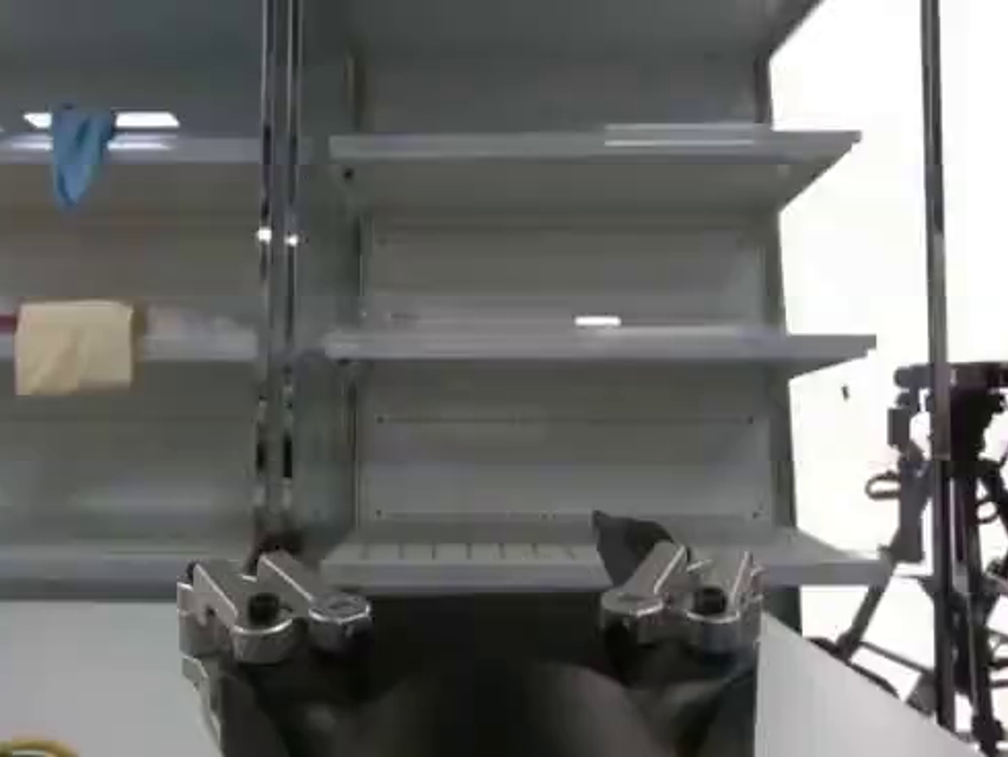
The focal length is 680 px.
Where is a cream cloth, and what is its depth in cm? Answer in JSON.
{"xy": [73, 334], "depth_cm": 112.1}
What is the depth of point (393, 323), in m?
1.507
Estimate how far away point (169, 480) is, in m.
1.480
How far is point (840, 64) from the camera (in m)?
1.512
